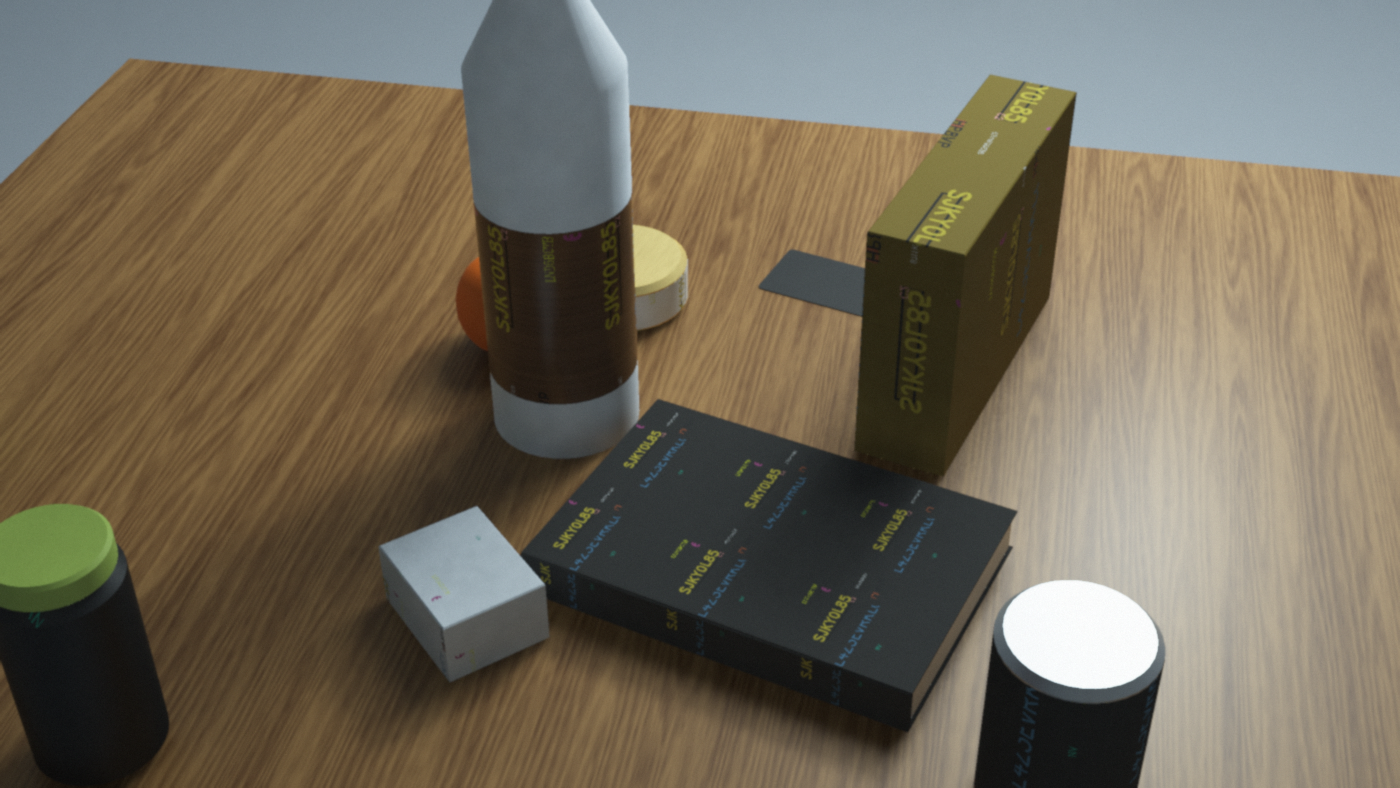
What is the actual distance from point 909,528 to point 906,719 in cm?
12.2

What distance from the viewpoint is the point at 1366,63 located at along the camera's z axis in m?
3.12

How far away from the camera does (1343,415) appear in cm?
107.5

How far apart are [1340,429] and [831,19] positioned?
233.3 cm

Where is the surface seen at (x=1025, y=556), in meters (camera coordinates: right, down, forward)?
(0.179, 0.089, 0.976)

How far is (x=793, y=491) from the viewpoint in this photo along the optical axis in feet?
3.21

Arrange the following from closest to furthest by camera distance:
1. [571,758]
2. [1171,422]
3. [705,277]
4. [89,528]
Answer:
[89,528] < [571,758] < [1171,422] < [705,277]

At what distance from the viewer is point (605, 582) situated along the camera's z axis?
0.92m

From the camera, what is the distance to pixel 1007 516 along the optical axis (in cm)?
96.2

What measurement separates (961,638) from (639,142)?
0.56 m

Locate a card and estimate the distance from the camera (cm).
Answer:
(817, 281), 119.5 cm

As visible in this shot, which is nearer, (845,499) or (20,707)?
(20,707)

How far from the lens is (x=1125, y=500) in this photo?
1013 mm

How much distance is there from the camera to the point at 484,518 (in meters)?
0.95

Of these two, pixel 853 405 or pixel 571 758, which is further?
pixel 853 405

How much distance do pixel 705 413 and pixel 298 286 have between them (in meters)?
0.33

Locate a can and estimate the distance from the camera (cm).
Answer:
[1069,690], 74.8 cm

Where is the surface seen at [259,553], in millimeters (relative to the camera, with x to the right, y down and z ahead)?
(-243, 88, 982)

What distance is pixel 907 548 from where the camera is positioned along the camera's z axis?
0.94m
